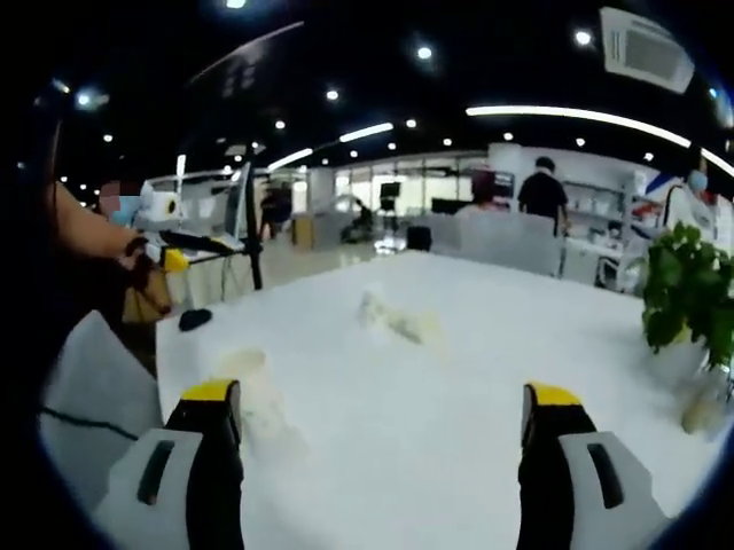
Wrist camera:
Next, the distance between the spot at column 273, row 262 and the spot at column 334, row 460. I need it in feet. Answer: 15.2
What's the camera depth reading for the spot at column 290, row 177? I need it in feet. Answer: 17.8
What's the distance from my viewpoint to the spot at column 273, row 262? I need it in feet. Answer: 14.3
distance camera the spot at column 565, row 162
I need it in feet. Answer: 10.8
